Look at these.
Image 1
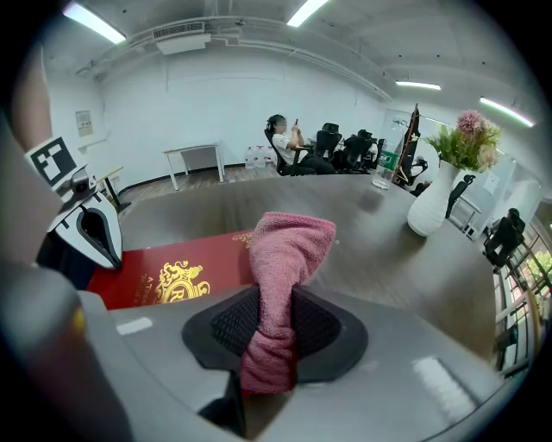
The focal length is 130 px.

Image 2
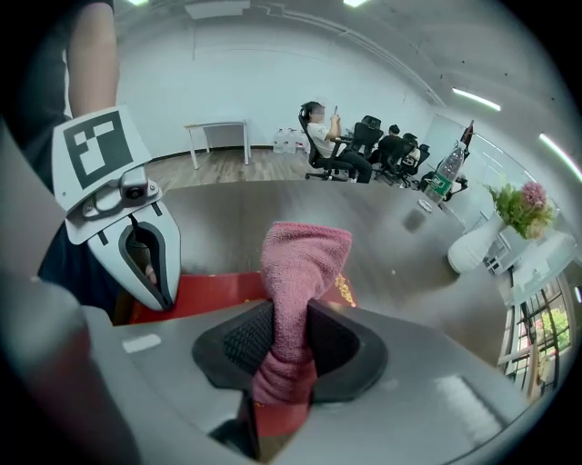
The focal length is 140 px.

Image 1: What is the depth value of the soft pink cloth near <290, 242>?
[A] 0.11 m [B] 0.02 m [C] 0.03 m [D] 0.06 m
[A]
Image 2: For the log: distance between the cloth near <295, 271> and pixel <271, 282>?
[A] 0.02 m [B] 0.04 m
[A]
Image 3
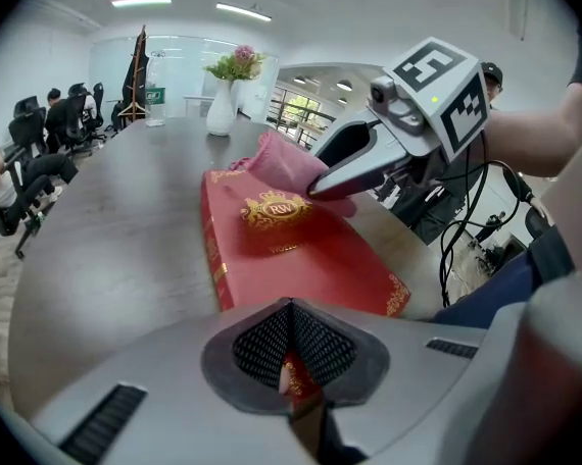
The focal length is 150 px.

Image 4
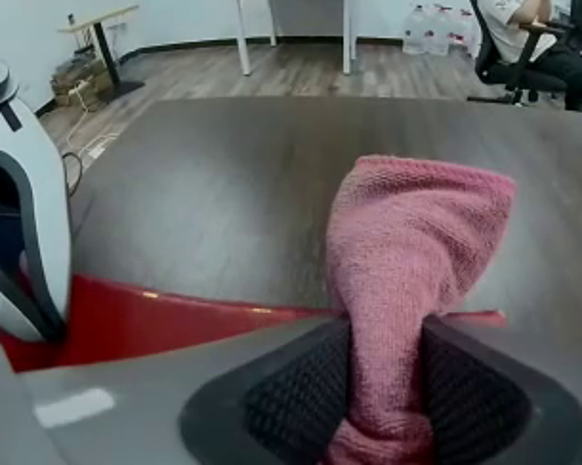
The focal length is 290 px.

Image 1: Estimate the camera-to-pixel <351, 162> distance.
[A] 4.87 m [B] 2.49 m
[B]
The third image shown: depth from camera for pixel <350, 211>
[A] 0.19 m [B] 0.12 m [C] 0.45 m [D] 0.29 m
[A]
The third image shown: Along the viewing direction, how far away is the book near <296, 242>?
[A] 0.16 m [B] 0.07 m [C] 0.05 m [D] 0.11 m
[A]
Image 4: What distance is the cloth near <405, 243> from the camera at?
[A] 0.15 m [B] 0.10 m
[B]
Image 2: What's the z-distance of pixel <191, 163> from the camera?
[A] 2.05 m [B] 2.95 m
[A]
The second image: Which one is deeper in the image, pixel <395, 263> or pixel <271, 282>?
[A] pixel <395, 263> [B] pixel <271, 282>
[A]
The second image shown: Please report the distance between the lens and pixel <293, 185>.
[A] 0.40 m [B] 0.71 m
[A]
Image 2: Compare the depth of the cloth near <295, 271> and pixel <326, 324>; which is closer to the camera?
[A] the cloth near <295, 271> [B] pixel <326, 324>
[B]
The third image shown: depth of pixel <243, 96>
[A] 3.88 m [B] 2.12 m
[A]
